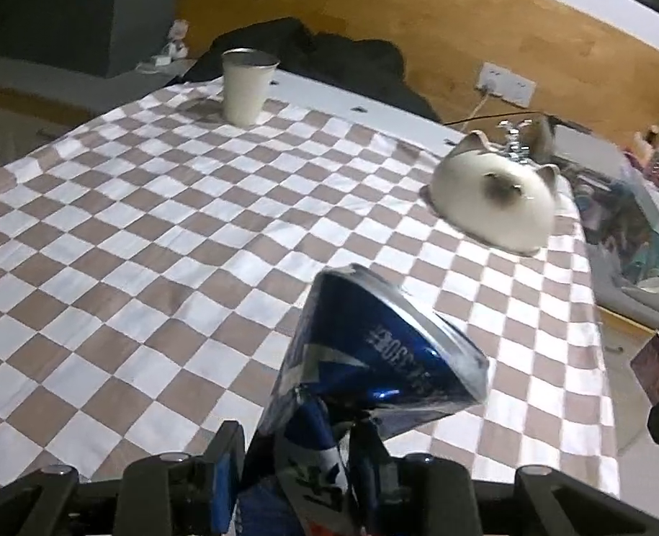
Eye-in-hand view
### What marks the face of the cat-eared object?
A dark smudge-like patch.

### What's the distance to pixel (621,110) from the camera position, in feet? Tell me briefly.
4.6 feet.

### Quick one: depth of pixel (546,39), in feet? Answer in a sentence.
It's 4.6 feet away.

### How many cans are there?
There is one can.

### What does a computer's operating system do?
It manages the computer's hardware and lets other programs run.

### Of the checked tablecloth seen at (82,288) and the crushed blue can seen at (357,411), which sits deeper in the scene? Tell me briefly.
The checked tablecloth, by depth.

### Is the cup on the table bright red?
No, it's off-white.

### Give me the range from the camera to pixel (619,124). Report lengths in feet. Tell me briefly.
4.7 feet or so.

